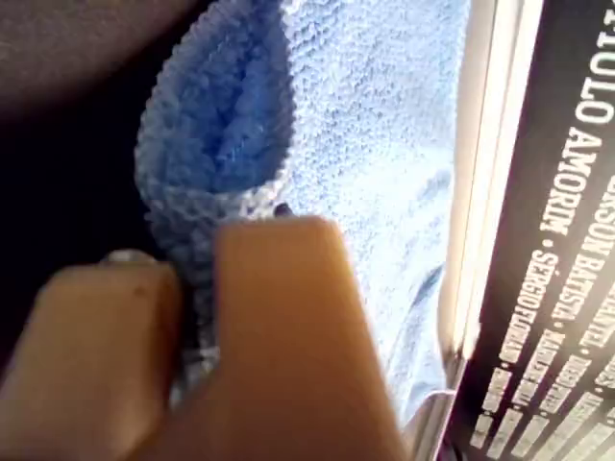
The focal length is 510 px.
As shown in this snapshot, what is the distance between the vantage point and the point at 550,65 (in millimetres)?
401

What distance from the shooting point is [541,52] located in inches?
15.53

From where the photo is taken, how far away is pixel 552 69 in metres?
0.403

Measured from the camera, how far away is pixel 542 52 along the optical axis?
394 mm

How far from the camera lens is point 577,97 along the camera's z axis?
413 mm

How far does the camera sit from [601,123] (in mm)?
421
